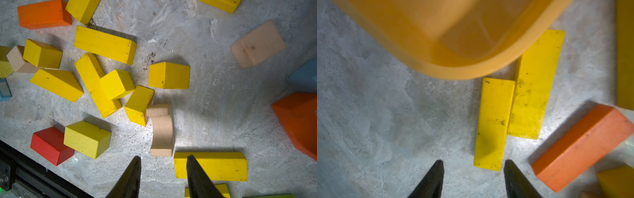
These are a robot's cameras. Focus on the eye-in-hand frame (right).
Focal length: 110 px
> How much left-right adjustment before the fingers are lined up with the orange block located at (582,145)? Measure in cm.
9.9 cm right
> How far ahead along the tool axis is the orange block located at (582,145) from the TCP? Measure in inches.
around 0.4 in
